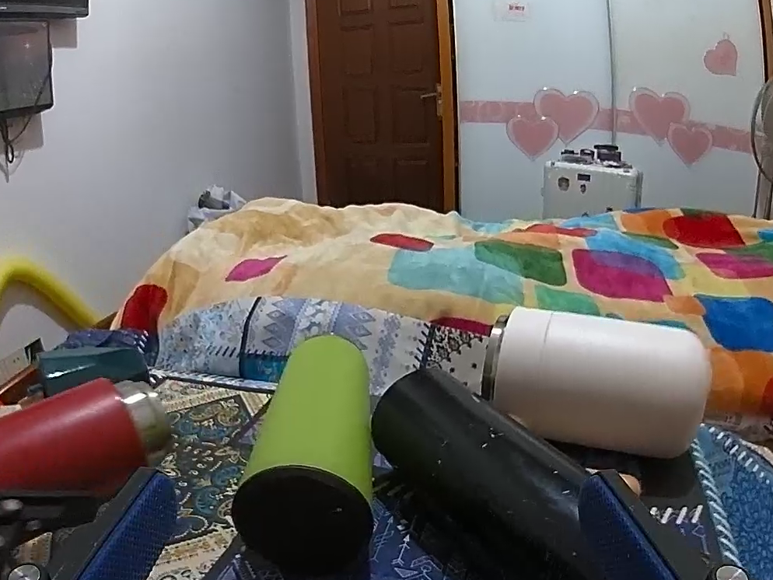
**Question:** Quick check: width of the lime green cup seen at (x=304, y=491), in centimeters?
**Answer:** Around 5.7 cm

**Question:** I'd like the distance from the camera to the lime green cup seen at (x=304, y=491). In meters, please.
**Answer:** Around 0.193 m

